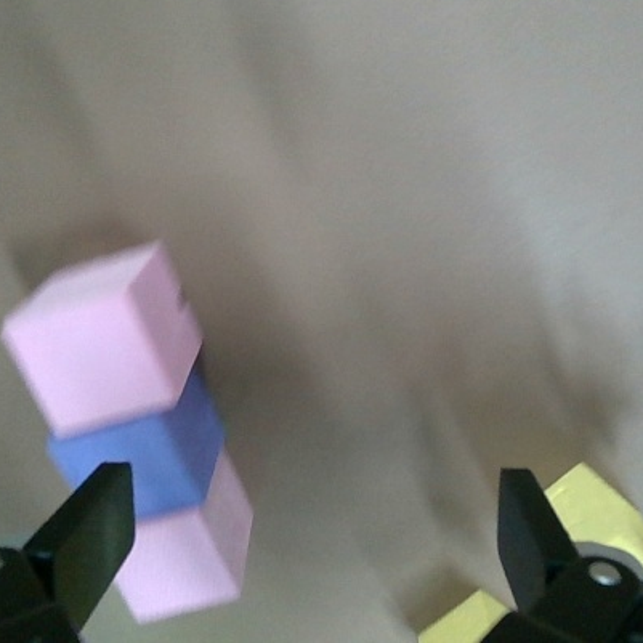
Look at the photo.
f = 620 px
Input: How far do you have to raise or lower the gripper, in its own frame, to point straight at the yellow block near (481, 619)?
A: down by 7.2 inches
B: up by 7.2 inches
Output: A
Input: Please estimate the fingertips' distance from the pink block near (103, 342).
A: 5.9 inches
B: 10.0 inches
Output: A
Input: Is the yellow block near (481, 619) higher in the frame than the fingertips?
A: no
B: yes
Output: A
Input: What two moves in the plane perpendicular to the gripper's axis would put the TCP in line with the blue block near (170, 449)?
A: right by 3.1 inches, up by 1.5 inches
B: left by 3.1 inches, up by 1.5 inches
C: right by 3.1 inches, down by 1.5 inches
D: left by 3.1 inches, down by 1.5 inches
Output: D
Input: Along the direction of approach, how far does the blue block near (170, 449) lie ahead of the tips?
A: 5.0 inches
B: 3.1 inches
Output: A
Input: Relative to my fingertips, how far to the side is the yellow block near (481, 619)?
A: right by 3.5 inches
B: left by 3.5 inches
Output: A
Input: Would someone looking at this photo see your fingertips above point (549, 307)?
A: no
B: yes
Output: A
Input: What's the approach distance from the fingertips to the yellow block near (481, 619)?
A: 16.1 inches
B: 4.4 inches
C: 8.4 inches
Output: C
